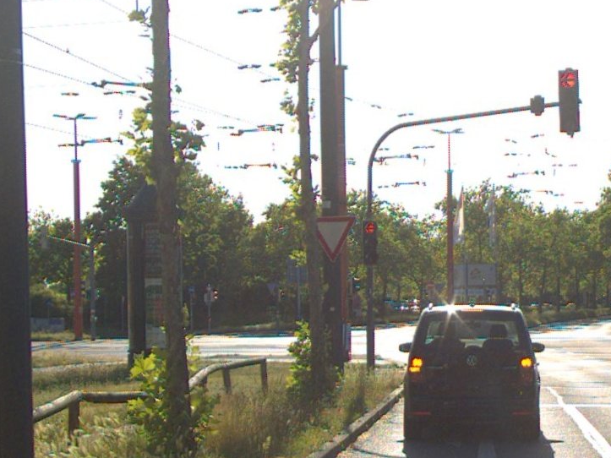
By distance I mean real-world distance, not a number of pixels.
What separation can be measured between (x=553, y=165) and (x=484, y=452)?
32.8 metres

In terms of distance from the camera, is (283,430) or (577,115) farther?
(577,115)

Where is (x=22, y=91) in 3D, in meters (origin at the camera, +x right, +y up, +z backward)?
(-1.51, 0.70, -7.73)

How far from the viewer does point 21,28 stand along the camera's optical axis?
779 centimetres

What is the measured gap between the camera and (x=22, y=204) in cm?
773

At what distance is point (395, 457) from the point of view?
14.7m

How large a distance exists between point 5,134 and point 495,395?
387 inches

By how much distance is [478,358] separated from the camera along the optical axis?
16.5 meters

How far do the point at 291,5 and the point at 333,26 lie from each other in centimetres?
209

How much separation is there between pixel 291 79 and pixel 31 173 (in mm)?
13577

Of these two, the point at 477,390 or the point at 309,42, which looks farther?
the point at 309,42

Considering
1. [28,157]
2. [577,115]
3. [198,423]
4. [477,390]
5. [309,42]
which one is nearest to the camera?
[28,157]

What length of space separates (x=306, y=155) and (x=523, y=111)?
6.37 m

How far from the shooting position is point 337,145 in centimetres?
4919

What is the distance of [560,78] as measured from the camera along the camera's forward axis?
82.7ft

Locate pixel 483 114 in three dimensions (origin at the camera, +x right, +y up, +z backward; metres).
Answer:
(3.41, 2.11, -26.14)

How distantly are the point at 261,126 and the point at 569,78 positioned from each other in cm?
1282

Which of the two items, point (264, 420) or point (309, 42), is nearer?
point (264, 420)

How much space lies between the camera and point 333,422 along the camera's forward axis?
1718 cm

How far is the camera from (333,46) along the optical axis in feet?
77.2

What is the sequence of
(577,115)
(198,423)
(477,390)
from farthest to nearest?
(577,115)
(477,390)
(198,423)

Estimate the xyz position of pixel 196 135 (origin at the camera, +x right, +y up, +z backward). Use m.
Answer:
(-0.96, 0.80, -12.58)

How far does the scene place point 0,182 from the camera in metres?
7.67
